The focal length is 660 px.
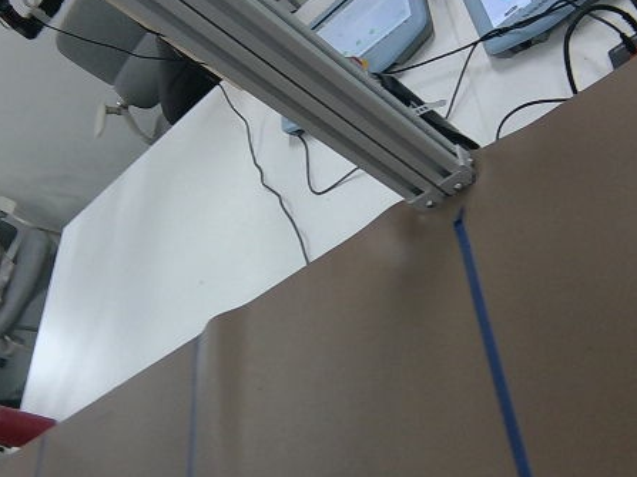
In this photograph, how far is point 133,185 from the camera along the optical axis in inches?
59.63

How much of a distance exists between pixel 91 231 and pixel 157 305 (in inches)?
19.31

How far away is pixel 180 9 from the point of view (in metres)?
0.435

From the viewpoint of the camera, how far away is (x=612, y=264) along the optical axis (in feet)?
1.542

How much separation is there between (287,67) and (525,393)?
0.968ft

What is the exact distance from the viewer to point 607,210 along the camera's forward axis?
1.602ft

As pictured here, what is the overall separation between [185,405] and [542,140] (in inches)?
20.18

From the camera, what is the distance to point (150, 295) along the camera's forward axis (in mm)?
1224

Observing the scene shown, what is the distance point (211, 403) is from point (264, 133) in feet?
1.793

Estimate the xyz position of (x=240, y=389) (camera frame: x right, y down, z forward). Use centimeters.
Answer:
(-8.6, 16.5, 73.3)

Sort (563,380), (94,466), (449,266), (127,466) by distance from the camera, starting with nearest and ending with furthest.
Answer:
(563,380) → (449,266) → (127,466) → (94,466)

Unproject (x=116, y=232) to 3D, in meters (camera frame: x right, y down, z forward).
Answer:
(-0.447, -0.013, 1.469)

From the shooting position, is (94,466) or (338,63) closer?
(338,63)

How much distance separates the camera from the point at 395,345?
23.30 inches

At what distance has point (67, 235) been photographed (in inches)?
67.07

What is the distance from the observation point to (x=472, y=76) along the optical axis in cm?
81.4

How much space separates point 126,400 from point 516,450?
60.1cm

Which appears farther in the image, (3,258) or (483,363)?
(3,258)

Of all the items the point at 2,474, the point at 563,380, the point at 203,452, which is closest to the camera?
the point at 563,380

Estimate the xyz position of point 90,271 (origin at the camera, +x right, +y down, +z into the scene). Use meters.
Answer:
(-0.507, 0.072, 1.486)

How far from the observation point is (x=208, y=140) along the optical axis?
51.88 inches

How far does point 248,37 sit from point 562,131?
27.4 centimetres

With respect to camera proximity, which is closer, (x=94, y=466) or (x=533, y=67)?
(x=533, y=67)
